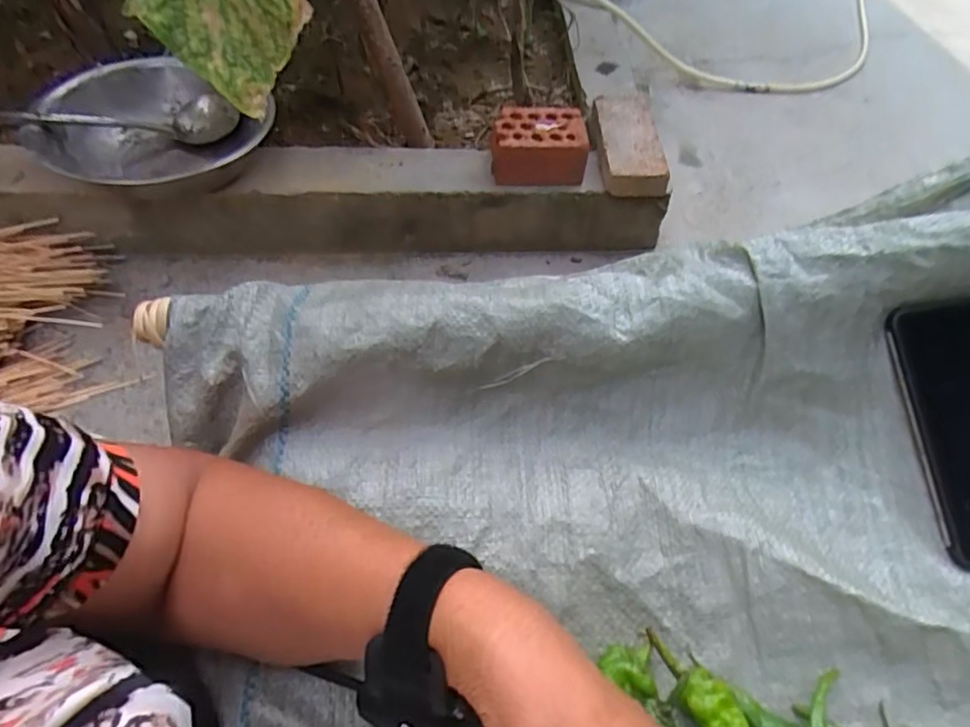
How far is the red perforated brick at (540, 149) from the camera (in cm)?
101.4
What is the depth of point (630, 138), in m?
1.042
